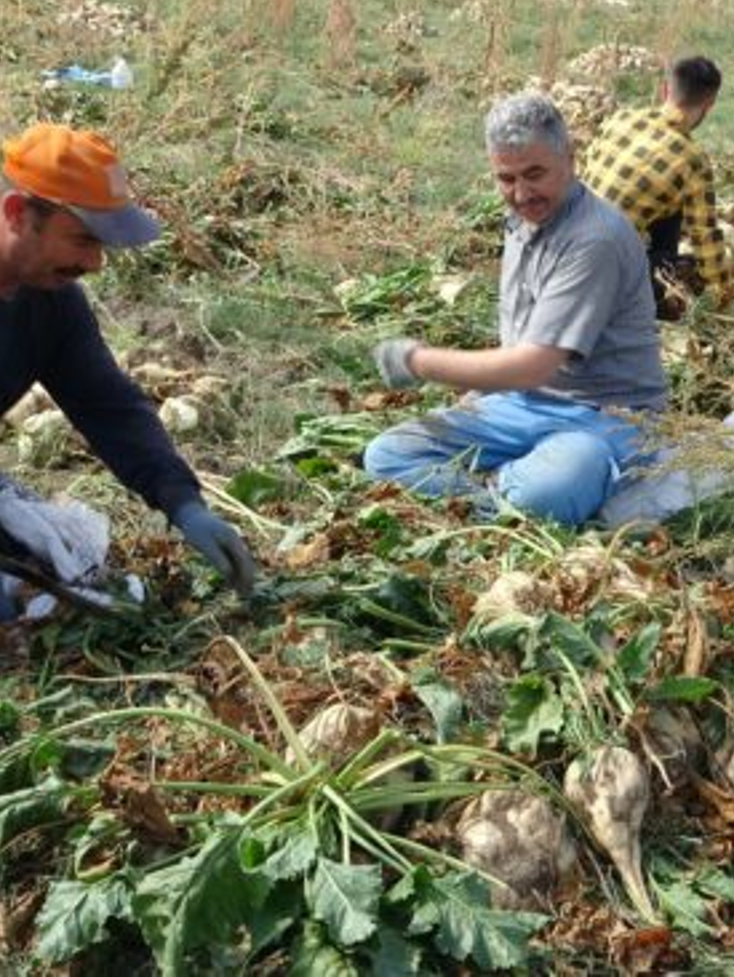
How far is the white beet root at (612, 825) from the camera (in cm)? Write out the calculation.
Edge pixels: (564, 774), (655, 921)
Actual size ~ 30.7 cm
Apparent size = sqrt((655 - 564)**2 + (921 - 774)**2) = 173 px
Focal length ~ 1410 px
Depth = focal length * actual size / apparent size = 1410 * 30.7 / 173 = 250.2 cm
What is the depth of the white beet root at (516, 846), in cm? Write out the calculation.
Edge pixels: (459, 846), (576, 846)
Actual size ~ 20.2 cm
Apparent size = 576 - 459 = 117 px
Depth = focal length * actual size / apparent size = 1410 * 20.2 / 117 = 243.4 cm
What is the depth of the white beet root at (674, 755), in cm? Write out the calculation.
Edge pixels: (652, 706), (691, 782)
Actual size ~ 16.2 cm
Apparent size = sqrt((691 - 652)**2 + (782 - 706)**2) = 85 px
Depth = focal length * actual size / apparent size = 1410 * 16.2 / 85 = 268.7 cm
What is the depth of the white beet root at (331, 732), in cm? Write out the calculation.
Edge pixels: (300, 759), (368, 708)
Actual size ~ 15.3 cm
Apparent size = sqrt((368 - 300)**2 + (759 - 708)**2) = 85 px
Depth = focal length * actual size / apparent size = 1410 * 15.3 / 85 = 253.8 cm
